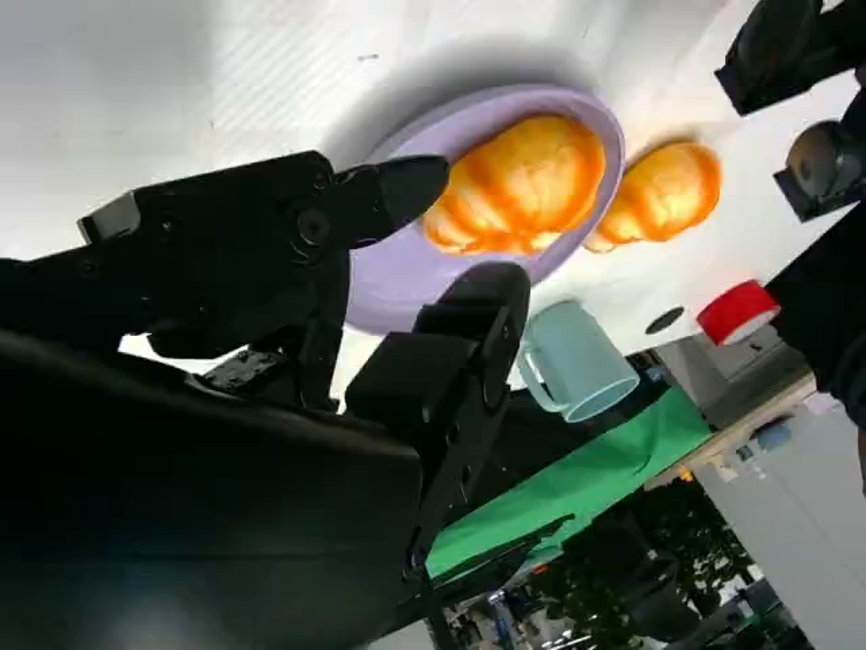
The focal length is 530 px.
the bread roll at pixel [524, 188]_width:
10 cm
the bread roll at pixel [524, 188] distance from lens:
27 cm
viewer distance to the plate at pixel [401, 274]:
34 cm
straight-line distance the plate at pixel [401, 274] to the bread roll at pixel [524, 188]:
11 cm
